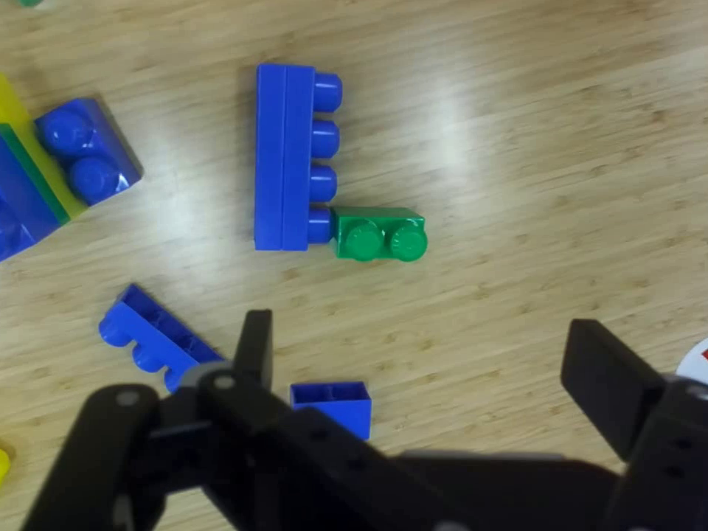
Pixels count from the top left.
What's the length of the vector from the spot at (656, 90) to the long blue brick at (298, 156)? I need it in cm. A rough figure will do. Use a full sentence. Going straight from the spot at (656, 90) to the long blue brick at (298, 156) covers 29 centimeters.
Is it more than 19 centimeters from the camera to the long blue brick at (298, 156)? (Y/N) Y
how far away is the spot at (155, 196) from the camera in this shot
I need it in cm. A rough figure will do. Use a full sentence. The spot at (155, 196) lies at roughly 39 centimeters from the camera.
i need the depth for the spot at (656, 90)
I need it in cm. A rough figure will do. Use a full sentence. The camera is separated from the spot at (656, 90) by 43 centimeters.
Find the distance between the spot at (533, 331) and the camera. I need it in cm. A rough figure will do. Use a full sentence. The depth of the spot at (533, 331) is 48 centimeters.
